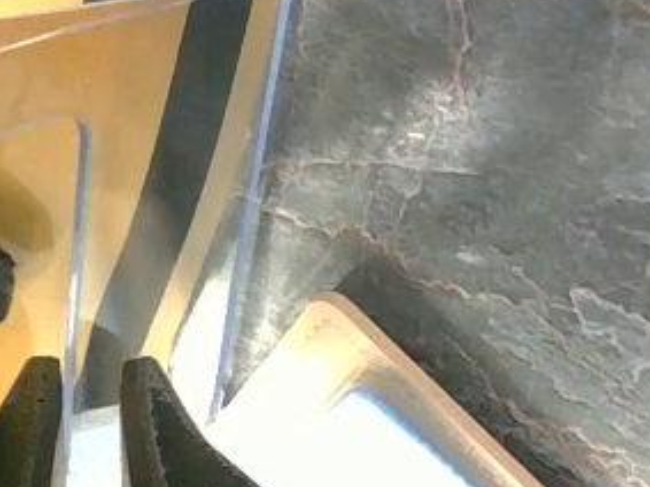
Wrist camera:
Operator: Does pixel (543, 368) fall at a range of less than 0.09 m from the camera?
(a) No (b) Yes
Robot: a
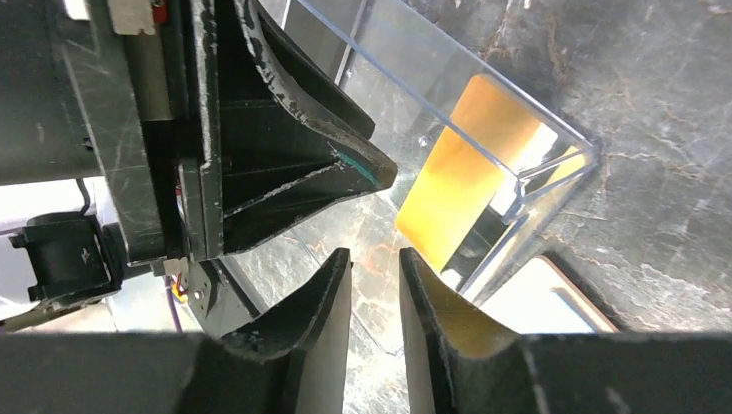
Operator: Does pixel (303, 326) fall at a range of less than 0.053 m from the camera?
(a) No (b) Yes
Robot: a
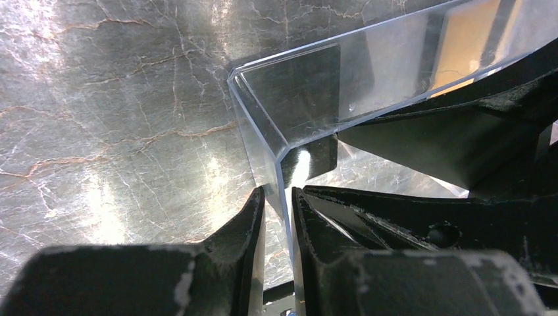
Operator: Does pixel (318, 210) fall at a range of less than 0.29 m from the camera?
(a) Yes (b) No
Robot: a
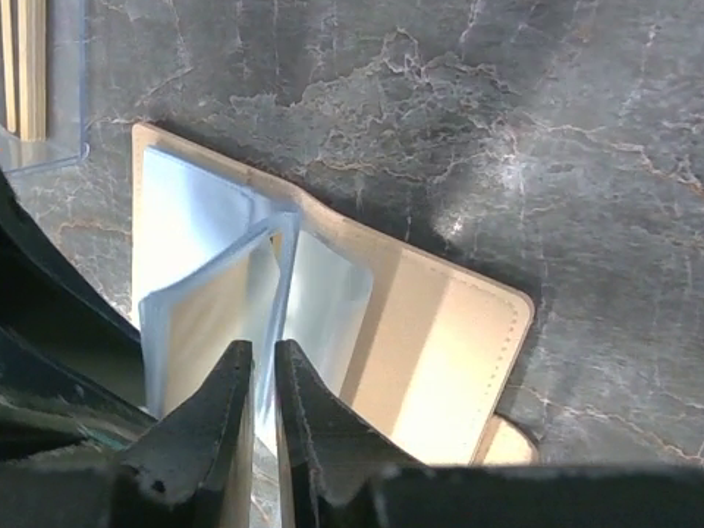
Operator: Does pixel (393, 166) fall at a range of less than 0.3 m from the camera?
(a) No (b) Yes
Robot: b
